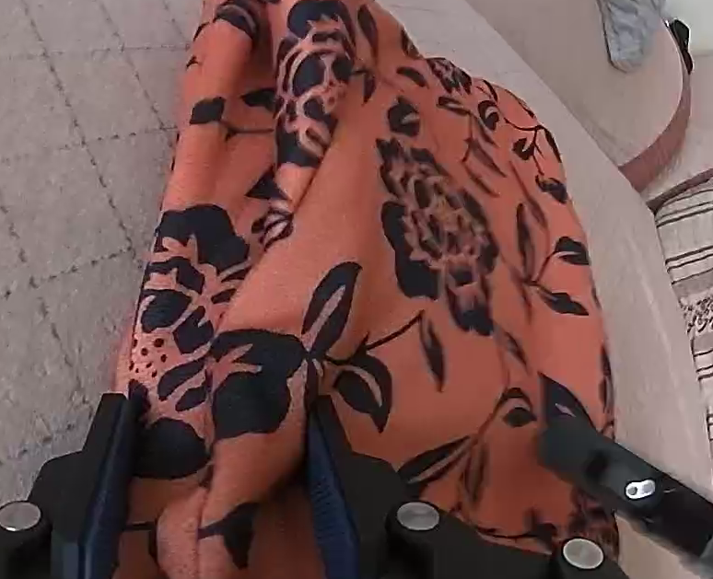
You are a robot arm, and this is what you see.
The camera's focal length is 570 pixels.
Between the spot at <154, 192> and the spot at <332, 410>, the more distant from the lens is the spot at <154, 192>.
The distance between the lens and the spot at <526, 124> is 312 mm.
In this photo, of the spot at <30, 97> and the spot at <445, 236>, the one closer to the camera is the spot at <30, 97>.
Of the spot at <362, 341> and the spot at <178, 329>, nearest the camera position is the spot at <178, 329>.
The segment joining the spot at <362, 341> and the spot at <332, 410> has a length of 32 mm.
distance from the spot at <30, 97> to the spot at <526, 124> is roughly 262 mm
A string stretched from the spot at <154, 192> to the spot at <445, 236> would measure 99 mm.
